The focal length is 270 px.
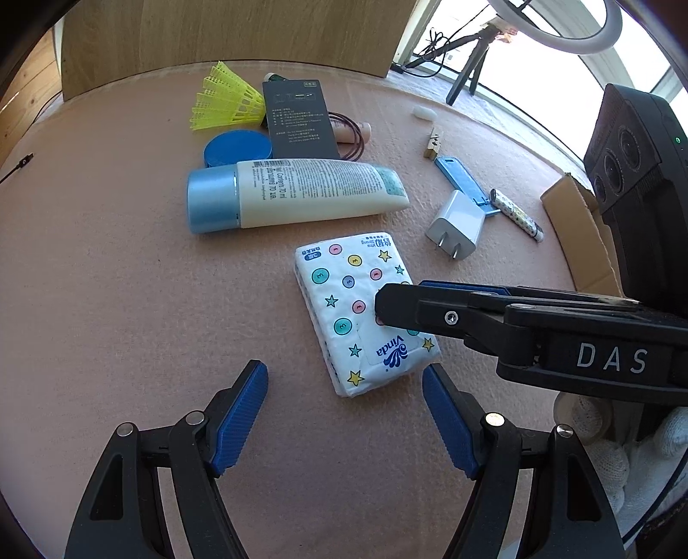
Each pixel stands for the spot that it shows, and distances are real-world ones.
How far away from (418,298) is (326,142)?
145 mm

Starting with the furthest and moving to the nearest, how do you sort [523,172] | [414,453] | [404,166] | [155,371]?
[523,172]
[404,166]
[414,453]
[155,371]

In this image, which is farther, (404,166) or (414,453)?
(404,166)

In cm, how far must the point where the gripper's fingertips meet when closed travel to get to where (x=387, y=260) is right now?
5.6

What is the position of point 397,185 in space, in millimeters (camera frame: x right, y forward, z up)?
(36, 170, 75)

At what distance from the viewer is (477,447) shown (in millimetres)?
61

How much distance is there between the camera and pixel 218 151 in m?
0.150

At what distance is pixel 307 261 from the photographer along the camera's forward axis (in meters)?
0.122

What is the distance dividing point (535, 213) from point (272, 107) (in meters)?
0.326

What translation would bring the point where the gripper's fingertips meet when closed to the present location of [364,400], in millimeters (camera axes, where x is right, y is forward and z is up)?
(10, 1, -21)

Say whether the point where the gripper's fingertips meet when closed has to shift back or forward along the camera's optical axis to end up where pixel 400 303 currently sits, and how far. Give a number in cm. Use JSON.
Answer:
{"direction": "back", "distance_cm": 2.3}

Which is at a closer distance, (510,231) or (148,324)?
(148,324)

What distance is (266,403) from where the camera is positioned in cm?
11.7

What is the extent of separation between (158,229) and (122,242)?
0.027 metres

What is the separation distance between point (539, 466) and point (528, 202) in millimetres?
335

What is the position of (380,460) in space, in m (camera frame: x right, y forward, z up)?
(0.019, 0.120, -0.089)

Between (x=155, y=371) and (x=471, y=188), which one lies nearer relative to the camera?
(x=155, y=371)

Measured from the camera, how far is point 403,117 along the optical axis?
25.4 centimetres

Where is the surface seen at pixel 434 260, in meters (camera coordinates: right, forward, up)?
(0.063, 0.179, 0.023)

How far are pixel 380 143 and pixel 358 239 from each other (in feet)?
0.467

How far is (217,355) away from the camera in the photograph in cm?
11.9

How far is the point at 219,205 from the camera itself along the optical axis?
0.122 metres

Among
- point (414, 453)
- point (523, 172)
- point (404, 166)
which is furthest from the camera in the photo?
point (523, 172)

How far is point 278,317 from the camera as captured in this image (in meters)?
0.135

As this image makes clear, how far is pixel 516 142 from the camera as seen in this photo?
36.0cm

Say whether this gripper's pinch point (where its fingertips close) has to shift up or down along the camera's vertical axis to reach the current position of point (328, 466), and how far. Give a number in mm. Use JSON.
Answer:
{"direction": "down", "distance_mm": 52}

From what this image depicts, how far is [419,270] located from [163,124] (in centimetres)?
25.6
